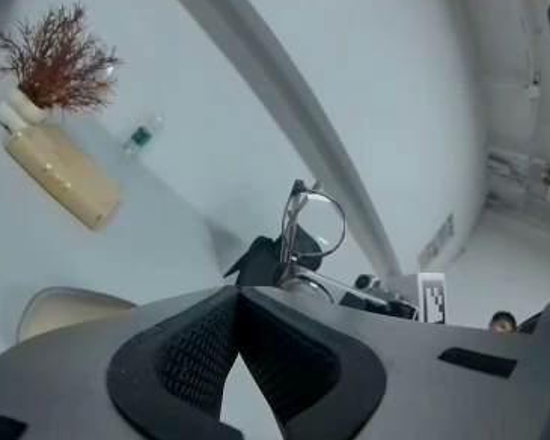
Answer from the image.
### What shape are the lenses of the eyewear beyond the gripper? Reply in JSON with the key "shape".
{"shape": "round"}

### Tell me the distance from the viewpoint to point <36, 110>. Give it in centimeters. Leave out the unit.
24.0

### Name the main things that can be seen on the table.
Glasses, a dark case or cloth, a bottle, a tan box, a reddish plant in a vase

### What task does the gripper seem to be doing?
It seems to be handling a pair of glasses, perhaps to pick them up or put them away.

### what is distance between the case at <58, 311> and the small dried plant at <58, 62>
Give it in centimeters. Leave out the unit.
37.0

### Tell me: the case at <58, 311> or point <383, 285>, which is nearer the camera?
case at <58, 311>

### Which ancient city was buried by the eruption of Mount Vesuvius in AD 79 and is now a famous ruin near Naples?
Pompeii

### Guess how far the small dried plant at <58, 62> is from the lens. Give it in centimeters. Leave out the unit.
20.2

